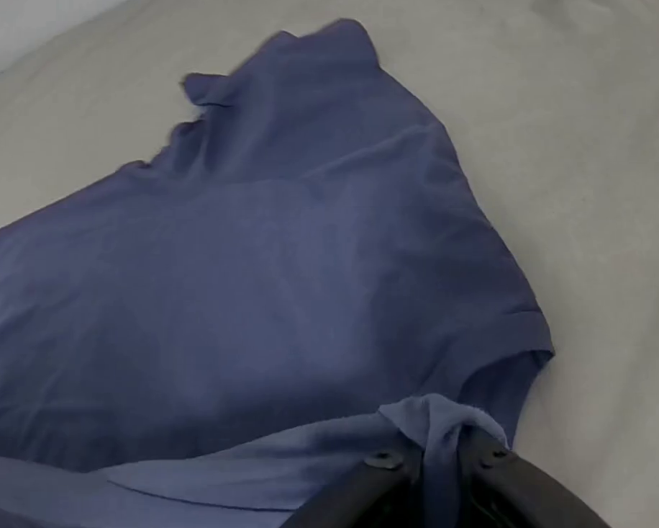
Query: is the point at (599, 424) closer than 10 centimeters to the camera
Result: no
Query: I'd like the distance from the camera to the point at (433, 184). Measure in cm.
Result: 21.9 centimeters
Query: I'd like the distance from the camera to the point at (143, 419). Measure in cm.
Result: 21.0 centimeters
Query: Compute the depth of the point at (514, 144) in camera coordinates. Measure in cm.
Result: 23.1 centimeters
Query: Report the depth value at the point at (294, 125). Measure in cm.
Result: 27.6 centimeters
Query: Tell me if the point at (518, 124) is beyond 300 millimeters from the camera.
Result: no
